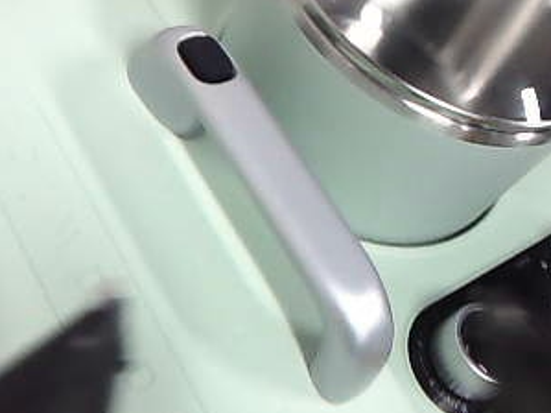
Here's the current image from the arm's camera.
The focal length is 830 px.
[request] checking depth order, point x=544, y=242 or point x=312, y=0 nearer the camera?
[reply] point x=312, y=0
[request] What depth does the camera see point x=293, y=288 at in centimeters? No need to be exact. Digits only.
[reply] 29
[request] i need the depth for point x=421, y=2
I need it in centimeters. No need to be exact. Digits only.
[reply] 31
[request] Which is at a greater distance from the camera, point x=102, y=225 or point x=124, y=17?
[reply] point x=124, y=17
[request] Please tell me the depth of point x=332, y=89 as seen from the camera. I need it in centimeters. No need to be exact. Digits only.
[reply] 30
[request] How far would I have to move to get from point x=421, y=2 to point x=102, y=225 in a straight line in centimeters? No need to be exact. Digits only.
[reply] 14
